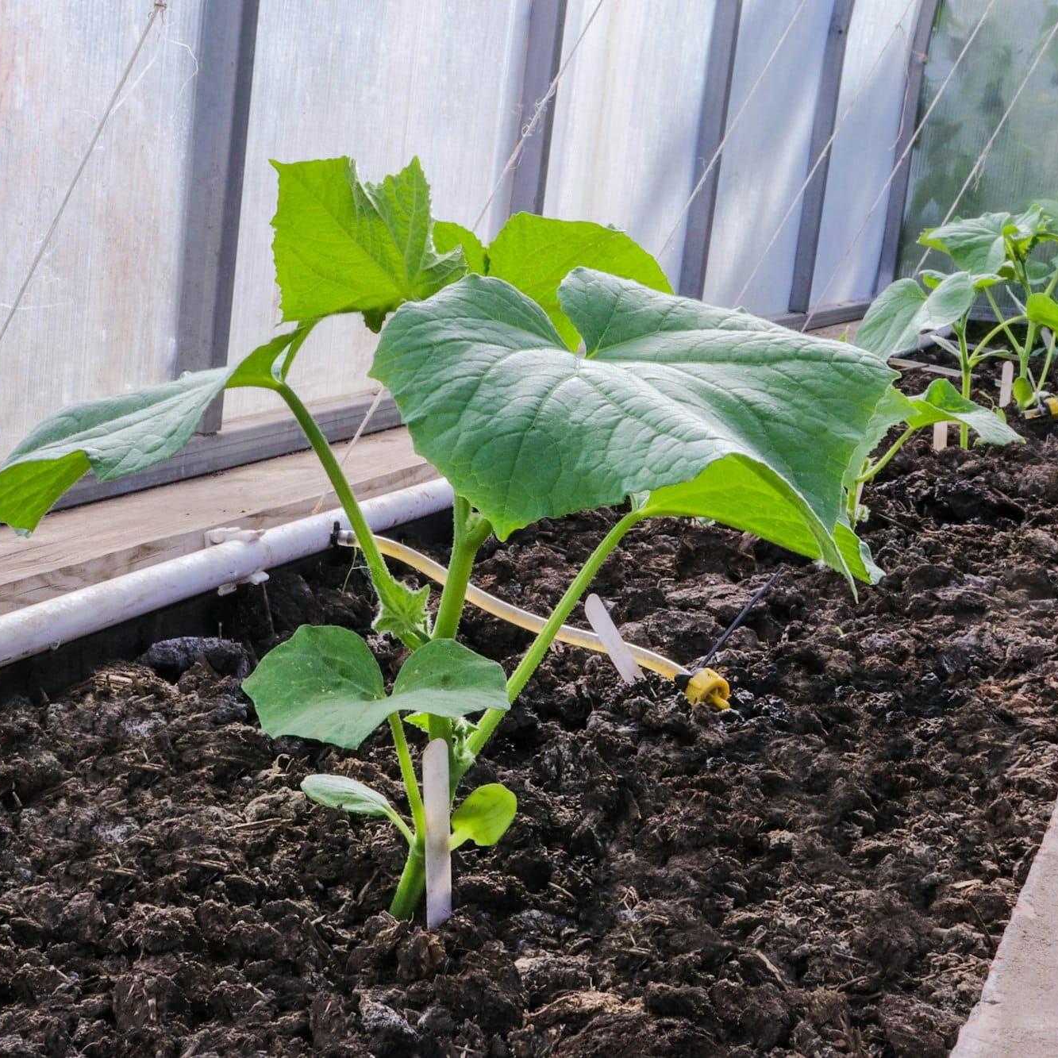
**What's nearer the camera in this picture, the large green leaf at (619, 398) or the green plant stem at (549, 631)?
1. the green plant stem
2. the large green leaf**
2. the large green leaf

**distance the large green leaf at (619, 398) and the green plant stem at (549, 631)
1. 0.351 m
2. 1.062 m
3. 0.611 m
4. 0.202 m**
4. 0.202 m

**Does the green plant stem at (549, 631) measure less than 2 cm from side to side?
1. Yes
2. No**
1. Yes

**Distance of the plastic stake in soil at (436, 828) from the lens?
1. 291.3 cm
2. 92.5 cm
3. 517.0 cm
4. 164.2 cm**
2. 92.5 cm

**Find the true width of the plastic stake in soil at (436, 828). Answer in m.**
0.012 m

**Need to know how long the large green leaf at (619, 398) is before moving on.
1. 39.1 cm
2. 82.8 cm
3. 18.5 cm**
3. 18.5 cm

